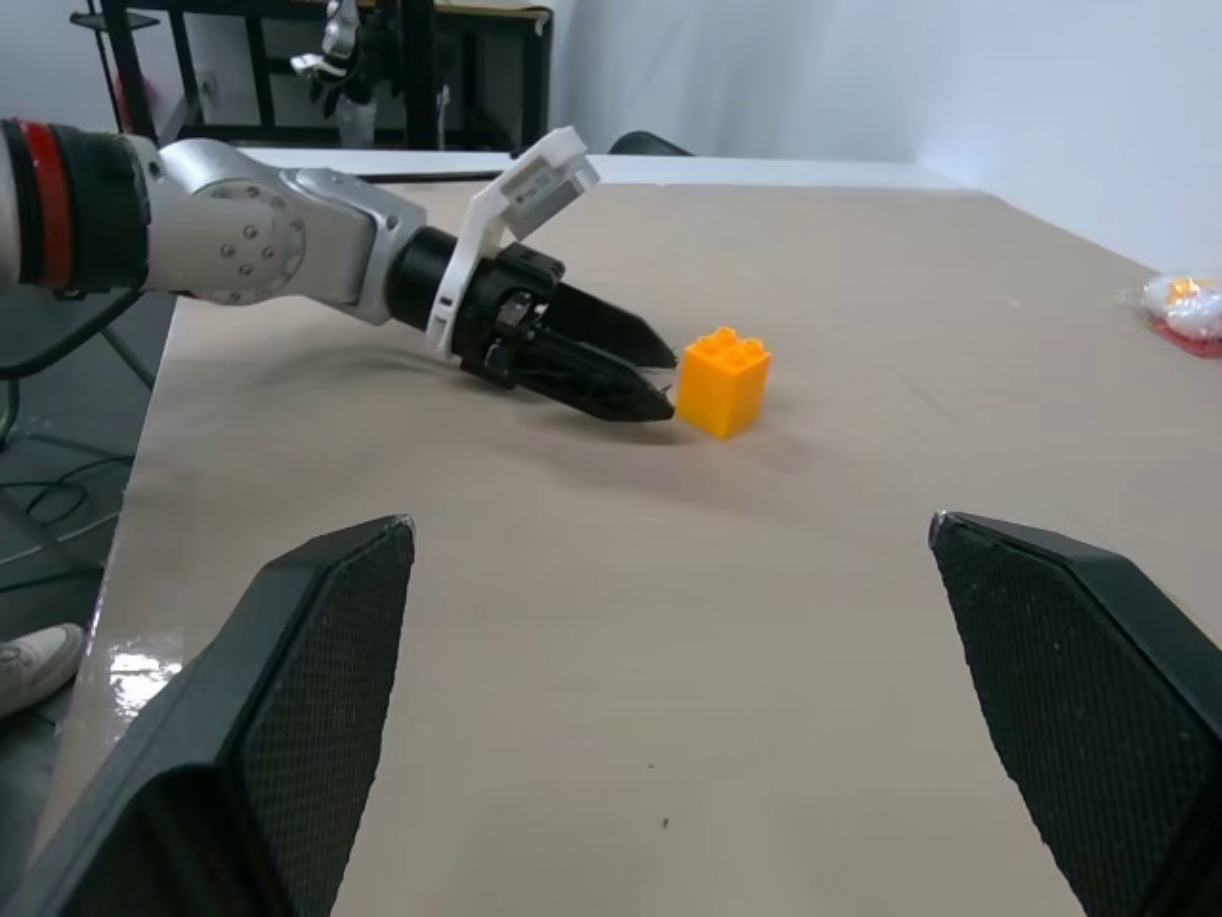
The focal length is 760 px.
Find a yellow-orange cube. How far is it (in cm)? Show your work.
Pixel: (724, 381)
Edges: (708, 432), (734, 328)
Size in the image = sqrt((734 - 708)**2 + (432 - 328)**2) = 107 px
Actual size ~ 5.2 cm
Depth = focal length * actual size / size in the image = 760 * 5.2 / 107 = 36.9 cm
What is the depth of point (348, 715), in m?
0.075
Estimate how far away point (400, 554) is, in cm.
9.3
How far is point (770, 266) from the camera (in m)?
0.562
